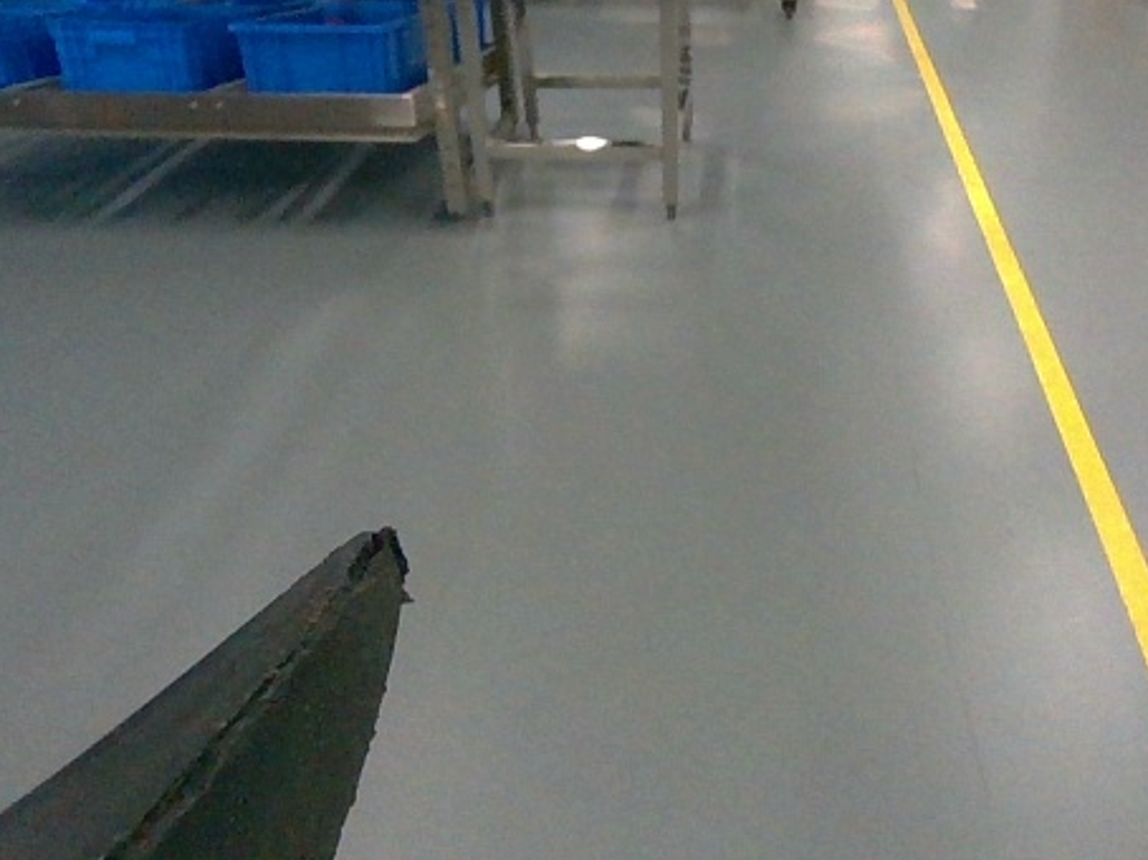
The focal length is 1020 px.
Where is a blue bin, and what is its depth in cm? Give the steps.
Location: (347, 44)
Edges: (243, 56), (422, 39)
Size in pixels = sqrt((422 - 243)^2 + (56 - 39)^2) = 180 px
Real size: about 39.2 cm
Distance = focal length * real size / size in pixels = 1020 * 39.2 / 180 = 222.1 cm
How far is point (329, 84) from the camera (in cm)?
227.2
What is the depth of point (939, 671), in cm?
135.0
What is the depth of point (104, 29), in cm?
227.9
